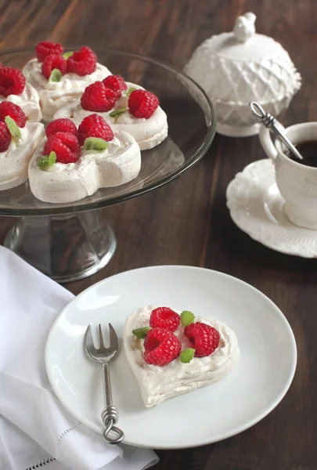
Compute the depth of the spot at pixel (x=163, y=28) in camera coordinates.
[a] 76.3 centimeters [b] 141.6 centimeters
b
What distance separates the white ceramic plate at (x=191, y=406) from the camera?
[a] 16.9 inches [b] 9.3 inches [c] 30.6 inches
c
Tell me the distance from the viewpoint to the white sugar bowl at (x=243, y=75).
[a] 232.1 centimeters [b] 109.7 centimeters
b
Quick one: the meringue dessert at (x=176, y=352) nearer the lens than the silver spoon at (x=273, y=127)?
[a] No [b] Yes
b
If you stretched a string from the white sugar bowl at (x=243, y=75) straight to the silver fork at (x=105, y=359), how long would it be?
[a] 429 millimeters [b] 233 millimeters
a
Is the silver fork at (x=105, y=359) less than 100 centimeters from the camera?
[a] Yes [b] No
a
